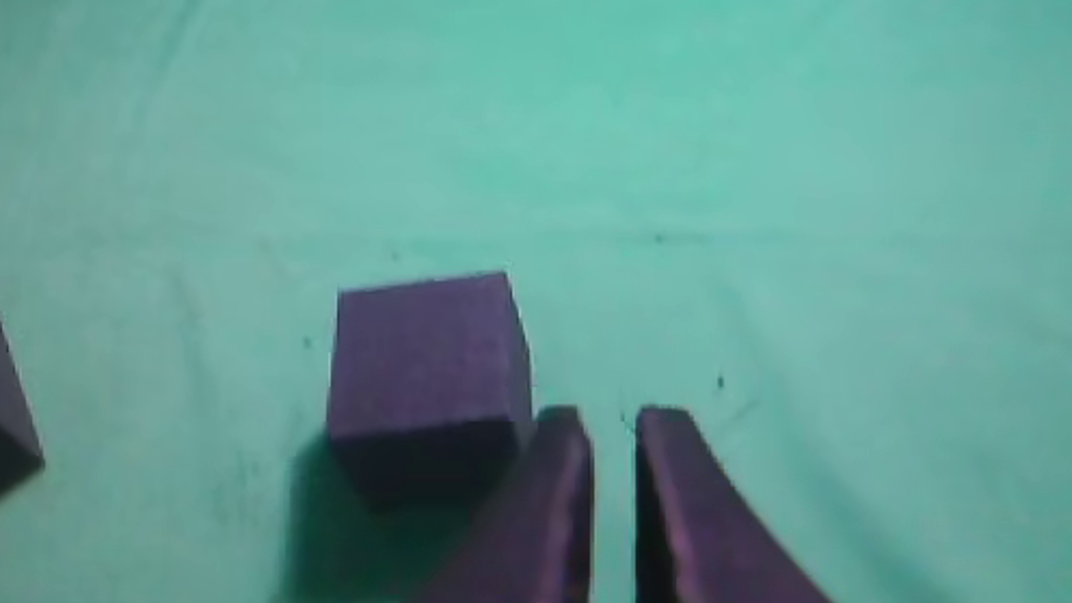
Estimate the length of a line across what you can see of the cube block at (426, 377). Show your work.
True span ≈ 7.1 cm
Endpoints: (415, 281), (442, 502)
Span in the image = sqrt((442 - 415)^2 + (502 - 281)^2) = 223 px
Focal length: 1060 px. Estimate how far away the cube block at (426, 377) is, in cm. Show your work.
Distance = focal length * true span / span in the image = 1060 * 7.1 / 223 = 33.7 cm
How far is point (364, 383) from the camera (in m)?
0.323
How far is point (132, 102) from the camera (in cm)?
50.8
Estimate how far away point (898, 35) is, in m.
0.483
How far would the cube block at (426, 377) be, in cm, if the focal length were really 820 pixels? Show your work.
Distance = focal length * true span / span in the image = 820 * 7.1 / 223 = 26.1 cm
